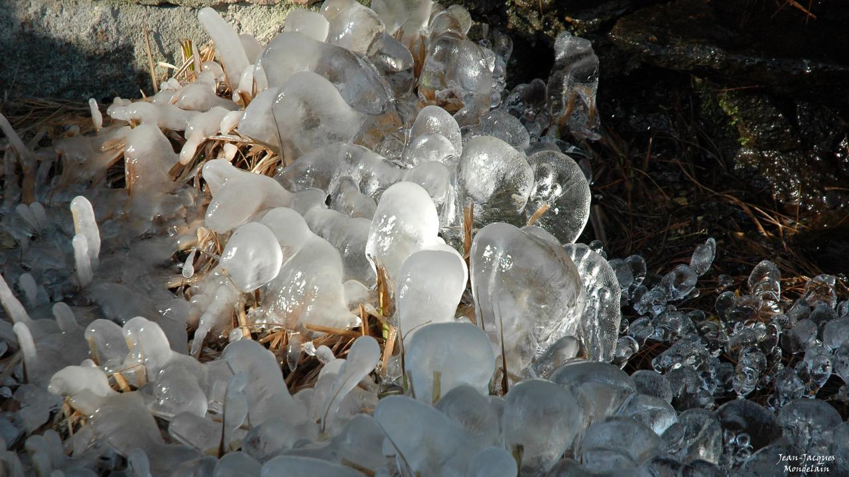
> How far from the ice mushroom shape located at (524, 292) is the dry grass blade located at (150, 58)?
about 42.5 centimetres
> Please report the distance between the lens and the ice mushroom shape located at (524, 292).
about 53.3 centimetres
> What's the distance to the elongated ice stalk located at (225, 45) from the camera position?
about 71.9 centimetres
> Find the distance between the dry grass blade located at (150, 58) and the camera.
about 80.6 centimetres
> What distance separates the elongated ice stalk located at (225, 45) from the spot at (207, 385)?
about 29.3 centimetres
